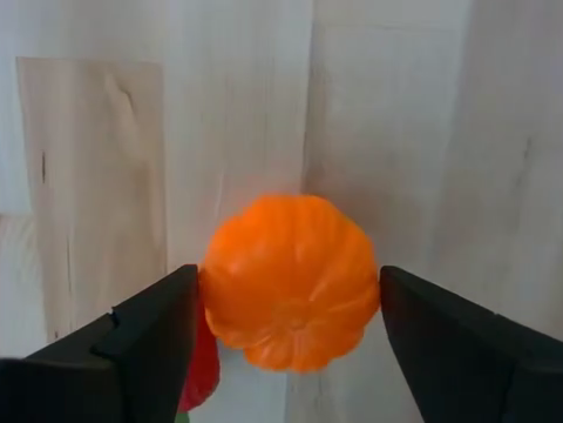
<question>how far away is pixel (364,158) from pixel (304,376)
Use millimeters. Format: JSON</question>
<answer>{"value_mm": 82}</answer>
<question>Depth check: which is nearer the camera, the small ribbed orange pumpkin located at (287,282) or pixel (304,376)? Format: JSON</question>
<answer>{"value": "small ribbed orange pumpkin located at (287,282)"}</answer>
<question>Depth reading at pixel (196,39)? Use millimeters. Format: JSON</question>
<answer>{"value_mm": 109}</answer>
